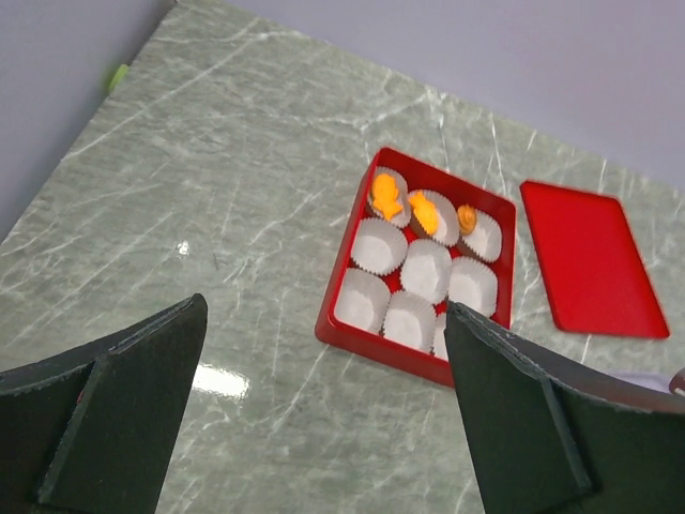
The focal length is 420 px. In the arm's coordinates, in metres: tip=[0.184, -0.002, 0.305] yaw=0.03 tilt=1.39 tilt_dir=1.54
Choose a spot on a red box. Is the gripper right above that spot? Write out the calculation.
Red box: at (420, 176)
Going straight down, the gripper lands at: (235, 417)
Offset right in the image ≈ 0.192 m
Offset up in the image ≈ 0.305 m
Image right, in the arm's axes = (cos(yaw), sin(yaw)) = (cos(0.03), sin(0.03)) = (1.000, 0.030)
Image up, in the arm's axes = (-sin(yaw), cos(yaw)) = (-0.030, 1.000)
Move = offset right * image right + offset up * image up = 0.192 * (1.000, 0.030) + 0.305 * (-0.030, 1.000) = (0.183, 0.311) m
Target = tip + move = (0.184, -0.002) + (0.183, 0.311) = (0.367, 0.309) m
Distance to move = sqrt(0.183^2 + 0.311^2) = 0.361 m
Lined up (within 0.02 m)? 0.361 >= 0.02, so no
